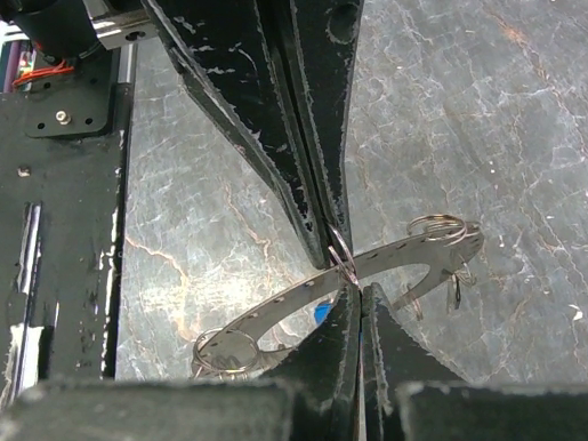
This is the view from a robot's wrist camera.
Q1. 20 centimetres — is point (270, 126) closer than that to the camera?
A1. Yes

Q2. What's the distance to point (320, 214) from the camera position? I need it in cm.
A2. 14.6 centimetres

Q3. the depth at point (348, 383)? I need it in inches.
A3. 3.0 inches

